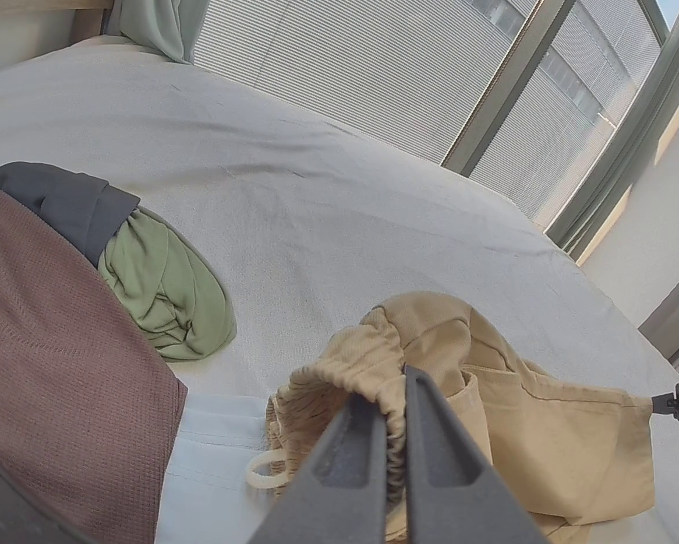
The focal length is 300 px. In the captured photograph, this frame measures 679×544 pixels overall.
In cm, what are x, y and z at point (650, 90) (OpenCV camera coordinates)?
(192.8, -105.7, 103.5)

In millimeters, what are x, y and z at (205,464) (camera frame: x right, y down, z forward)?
(-89, 127, 181)

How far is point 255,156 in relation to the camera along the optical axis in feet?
1.717

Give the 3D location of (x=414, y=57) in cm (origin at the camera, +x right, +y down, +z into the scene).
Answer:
(29.7, -90.4, 105.0)

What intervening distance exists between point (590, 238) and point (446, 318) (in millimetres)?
2268

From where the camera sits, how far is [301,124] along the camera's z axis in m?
0.817

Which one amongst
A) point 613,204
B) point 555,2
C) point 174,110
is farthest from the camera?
point 613,204

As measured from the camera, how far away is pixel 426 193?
825 millimetres

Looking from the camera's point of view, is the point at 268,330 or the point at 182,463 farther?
the point at 268,330

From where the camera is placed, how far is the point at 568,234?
1679 millimetres

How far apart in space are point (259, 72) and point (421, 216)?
2.829ft

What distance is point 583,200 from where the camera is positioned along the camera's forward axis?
60.10 inches

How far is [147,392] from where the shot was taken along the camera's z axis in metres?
0.186

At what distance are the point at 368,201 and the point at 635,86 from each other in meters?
2.225

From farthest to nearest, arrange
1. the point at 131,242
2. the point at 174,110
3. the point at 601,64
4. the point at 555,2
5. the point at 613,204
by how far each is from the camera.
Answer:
1. the point at 613,204
2. the point at 601,64
3. the point at 555,2
4. the point at 174,110
5. the point at 131,242

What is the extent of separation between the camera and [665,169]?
1.155 meters

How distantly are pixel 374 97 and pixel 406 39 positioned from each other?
286 millimetres

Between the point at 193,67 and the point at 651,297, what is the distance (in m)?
2.590

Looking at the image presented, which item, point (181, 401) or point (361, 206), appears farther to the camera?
point (361, 206)

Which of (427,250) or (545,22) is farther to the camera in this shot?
(545,22)

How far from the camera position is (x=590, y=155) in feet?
4.865

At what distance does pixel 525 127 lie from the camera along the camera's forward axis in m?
1.269

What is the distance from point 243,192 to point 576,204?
2.044 metres
